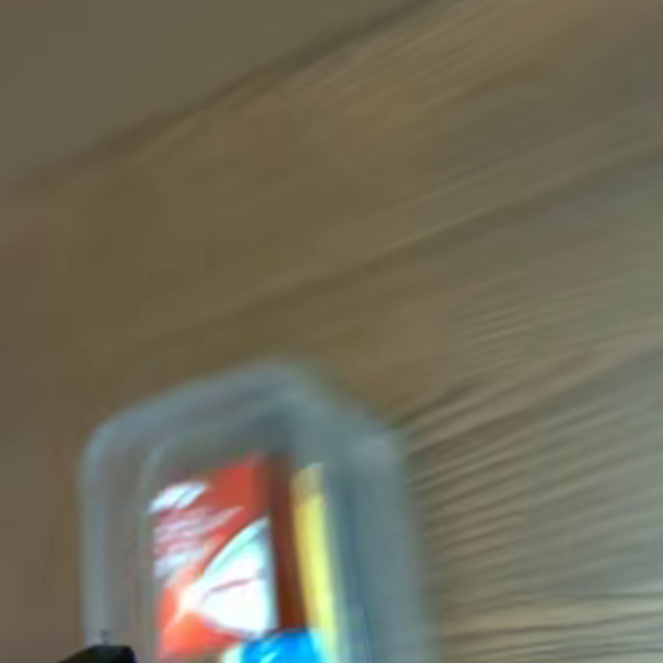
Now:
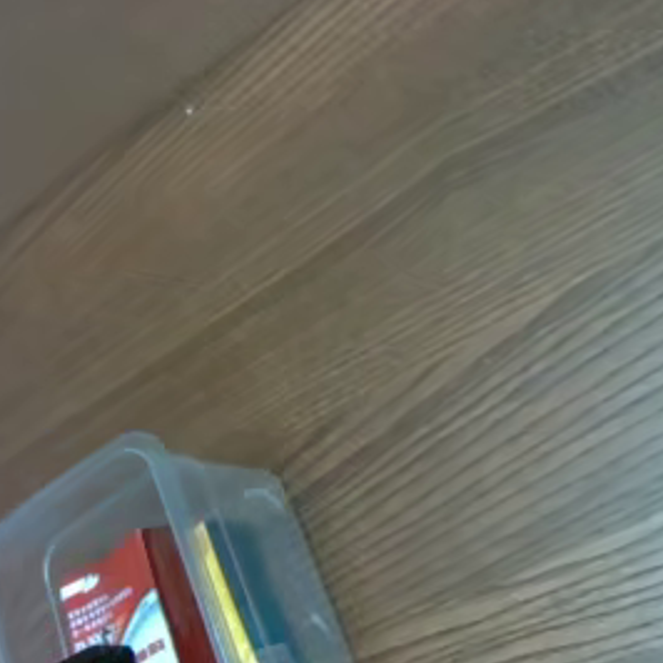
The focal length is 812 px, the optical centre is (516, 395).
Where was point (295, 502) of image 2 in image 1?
[414, 458]
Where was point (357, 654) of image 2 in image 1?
[443, 630]
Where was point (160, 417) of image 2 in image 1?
[278, 348]
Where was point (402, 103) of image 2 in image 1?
[598, 86]
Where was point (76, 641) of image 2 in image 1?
[162, 554]
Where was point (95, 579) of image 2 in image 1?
[196, 496]
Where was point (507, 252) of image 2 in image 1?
out of view
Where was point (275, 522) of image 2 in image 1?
[379, 480]
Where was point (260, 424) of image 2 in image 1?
[382, 377]
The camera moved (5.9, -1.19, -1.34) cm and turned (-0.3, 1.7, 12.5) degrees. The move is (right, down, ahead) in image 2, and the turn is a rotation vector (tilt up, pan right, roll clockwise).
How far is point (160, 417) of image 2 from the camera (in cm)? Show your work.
Same point in image 1: (278, 348)
Lens distortion: small
With the camera's turn undone = (278, 348) rotated by (0.3, -1.7, -12.5) degrees = (247, 399)
Shift in x = 247 − 160 = 87 px
Pixels from centre = 247 − 516 = -269 px
Depth = (focal length × move right − pixels from centre × move ahead) ÷ shift = (812 × 5.9 − (-269) × (-1.34)) ÷ 87 = (4790.8 − 360.46) ÷ 87 = 4430.34 ÷ 87 = 50.9 cm
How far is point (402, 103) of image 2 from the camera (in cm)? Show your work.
Same point in image 1: (598, 86)
Lens distortion: small
With the camera's turn undone = (598, 86) rotated by (0.3, -1.7, -12.5) degrees = (505, 74)
Shift in x = 505 − 402 = 103 px
Pixels from centre = 505 − 516 = -11 px
Depth = (focal length × move right − pixels from centre × move ahead) ÷ shift = (812 × 5.9 − (-11) × (-1.34)) ÷ 103 = (4790.8 − 14.74) ÷ 103 = 4776.06 ÷ 103 = 46.4 cm
